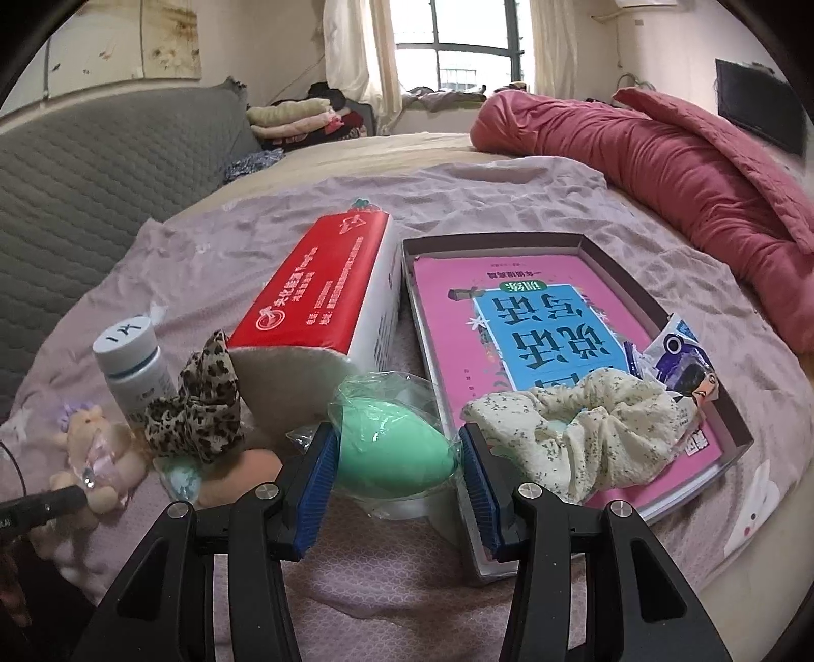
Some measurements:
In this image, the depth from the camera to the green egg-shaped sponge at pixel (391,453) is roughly 10.4 centimetres.
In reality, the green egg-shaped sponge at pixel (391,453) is 4.2 centimetres wide.
